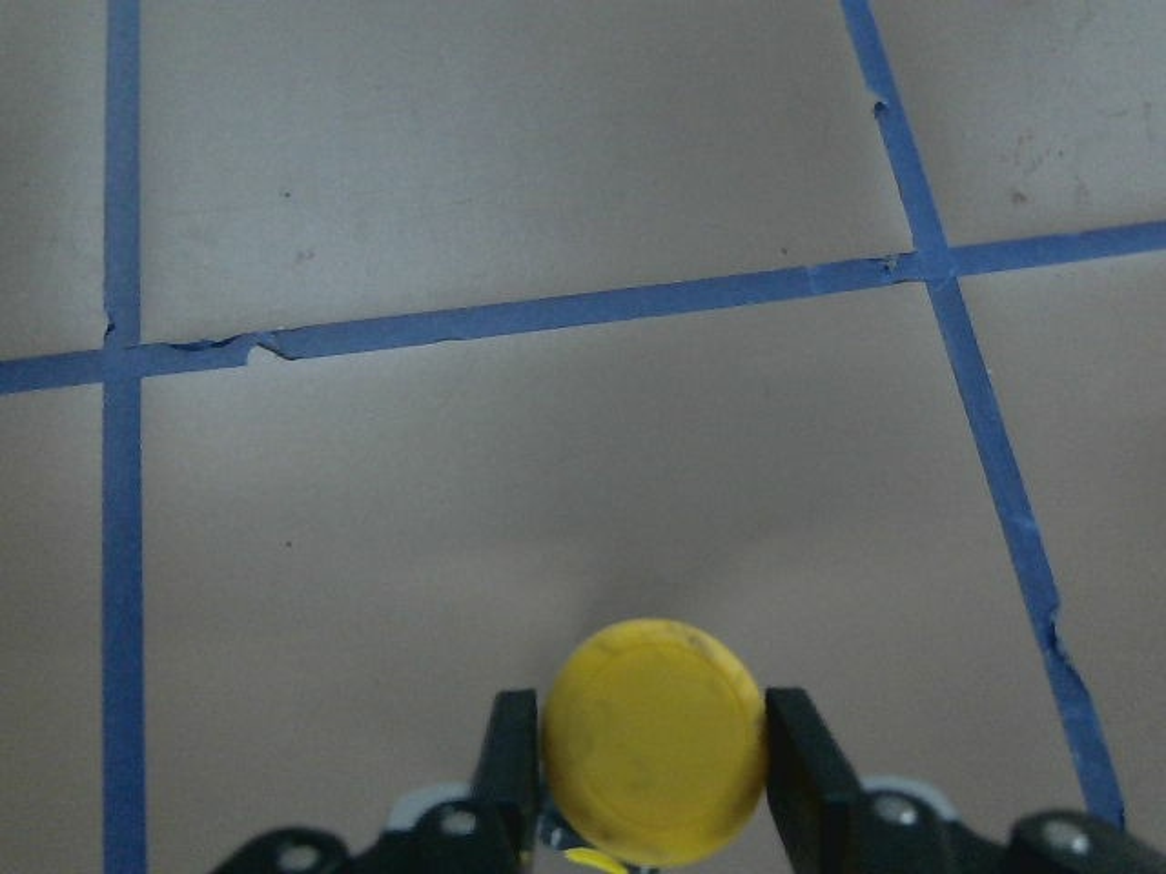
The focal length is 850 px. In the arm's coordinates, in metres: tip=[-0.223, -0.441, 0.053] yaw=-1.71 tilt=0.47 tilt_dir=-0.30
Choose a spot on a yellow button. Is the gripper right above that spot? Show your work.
Yellow button: at (653, 714)
Going straight down, the gripper lands at: (649, 743)
Offset right in the image ≈ -0.002 m
Offset up in the image ≈ 0.004 m
Image right, in the arm's axes = (cos(yaw), sin(yaw)) = (cos(-1.71), sin(-1.71)) = (-0.139, -0.990)
Image up, in the arm's axes = (-sin(yaw), cos(yaw)) = (0.990, -0.139)
Move = offset right × image right + offset up × image up = -0.002 × (-0.139, -0.990) + 0.004 × (0.990, -0.139) = (0.004, 0.001) m
Target = tip + move = (-0.223, -0.441) + (0.004, 0.001) = (-0.219, -0.440) m
Length of the move = √(0.004² + 0.001²) = 0.004 m
Lined up (within 0.02 m)? 0.004 < 0.02, so yes
